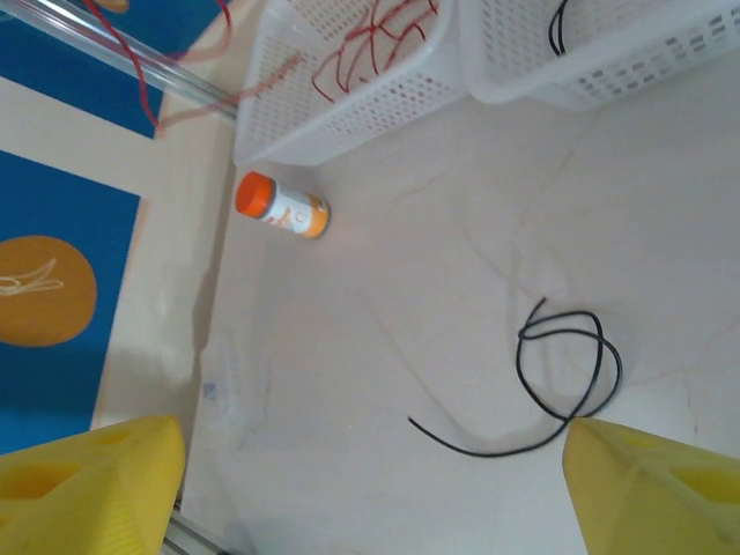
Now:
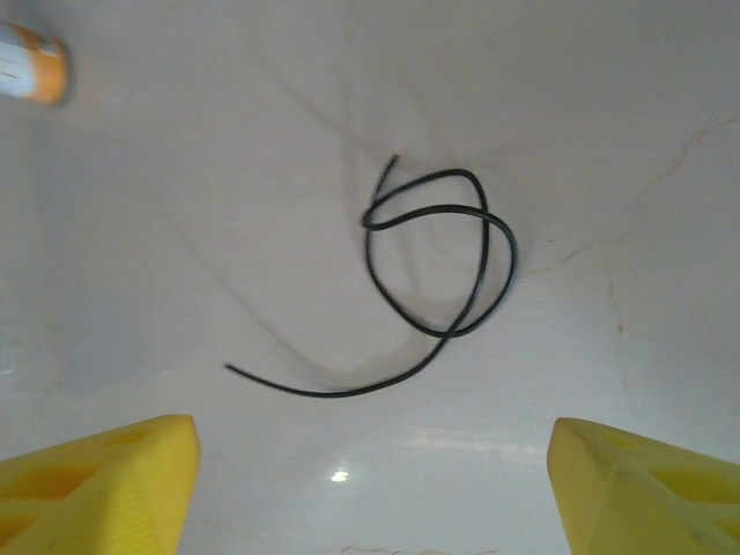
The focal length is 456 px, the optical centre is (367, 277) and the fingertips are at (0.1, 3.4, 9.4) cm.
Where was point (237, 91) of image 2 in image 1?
[440, 246]
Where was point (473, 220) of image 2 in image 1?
[592, 342]
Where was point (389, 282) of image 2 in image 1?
[530, 378]
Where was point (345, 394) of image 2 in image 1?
[488, 456]
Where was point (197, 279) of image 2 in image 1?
[390, 361]
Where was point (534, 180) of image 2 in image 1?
[636, 323]
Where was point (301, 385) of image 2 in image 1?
[456, 444]
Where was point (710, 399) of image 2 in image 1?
out of view
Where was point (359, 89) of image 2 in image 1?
[524, 255]
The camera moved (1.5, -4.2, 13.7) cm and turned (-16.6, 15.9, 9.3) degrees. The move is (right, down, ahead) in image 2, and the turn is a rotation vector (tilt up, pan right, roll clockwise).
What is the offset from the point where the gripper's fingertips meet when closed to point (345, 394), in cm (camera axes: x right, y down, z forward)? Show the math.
Same point in image 1: (488, 456)
Lens distortion: small
Corrected for the turn = (488, 456) rotated by (16.6, -15.9, -9.3) degrees = (369, 302)
Shift in y = 302 - 394 = -92 px
Pixels from centre = 302 - 277 = 25 px
Depth = (focal length · move down - pixels from centre · move ahead) / shift = (456 · (-4.2) - 25 · 13.7) / (-92) = (-1915.2 - 342.5) / (-92) = -2257.7 / (-92) = 24.5 cm
Right of the camera = (x - centre x) · depth / focal length = (345 - 367) · 24.5 / 456 = -1.2 cm
Down from the camera = (y - centre y) · depth / focal length = (394 - 277) · 24.5 / 456 = 6.3 cm
Offset = (right, down, depth) - fingertips = (-1.2, 6.3, 24.5) - (0.1, 3.4, 9.4) = (-1.3, 2.9, 15.1) cm
Between the fingers? no
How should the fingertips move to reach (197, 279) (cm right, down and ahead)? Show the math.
Same point in image 1: (390, 361)
Lens distortion: small
Corrected for the turn = (390, 361) rotated by (16.6, -15.9, -9.3) degrees = (264, 234)
Shift in x = 264 - 197 = 67 px
Pixels from centre = 264 - 367 = -103 px
Depth = (focal length · move right - pixels from centre · move ahead) / shift = (456 · 1.5 - (-103) · 13.7) / 67 = (684 - (-1411.1)) / 67 = 2095.1 / 67 = 31.3 cm
Right of the camera = (x - centre x) · depth / focal length = (197 - 367) · 31.3 / 456 = -11.7 cm
Down from the camera = (y - centre y) · depth / focal length = (279 - 277) · 31.3 / 456 = 0.1 cm
Offset = (right, down, depth) - fingertips = (-11.7, 0.1, 31.3) - (0.1, 3.4, 9.4) = (-11.8, -3.3, 21.9) cm
Between the fingers? no
